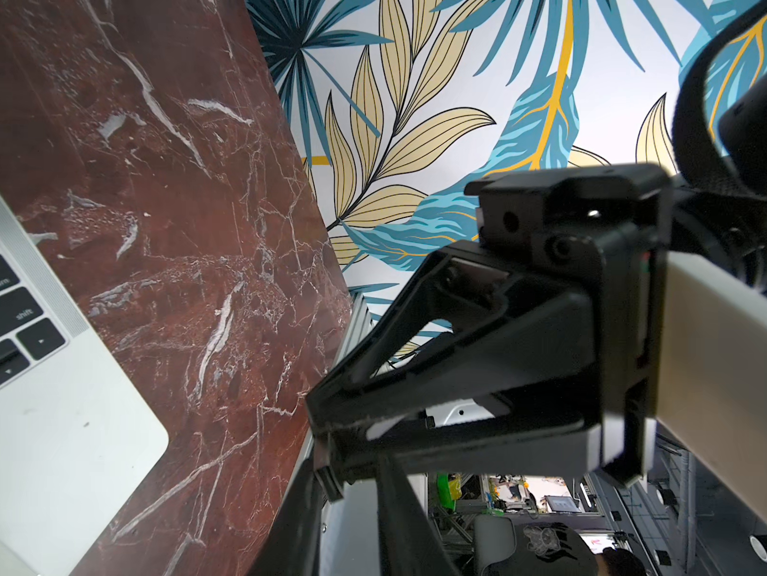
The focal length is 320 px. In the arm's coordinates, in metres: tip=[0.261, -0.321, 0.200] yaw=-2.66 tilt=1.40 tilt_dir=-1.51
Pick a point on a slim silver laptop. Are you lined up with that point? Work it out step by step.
Slim silver laptop: at (29, 438)
Spot straight below the gripper: (349, 468)
Offset right in the image ≈ -0.003 m
Offset up in the image ≈ 0.025 m
Image right, in the arm's axes = (cos(yaw), sin(yaw)) = (cos(-2.66), sin(-2.66)) = (-0.886, -0.463)
Image up, in the arm's axes = (-sin(yaw), cos(yaw)) = (0.463, -0.886)
Move = offset right · image right + offset up · image up = -0.003 · (-0.886, -0.463) + 0.025 · (0.463, -0.886) = (0.014, -0.021) m
Target = tip + move = (0.261, -0.321) + (0.014, -0.021) = (0.275, -0.342) m
Length of the move = √(0.014² + (-0.021)²) = 0.025 m
Lined up (within 0.02 m)? 0.025 ≥ 0.02, so no
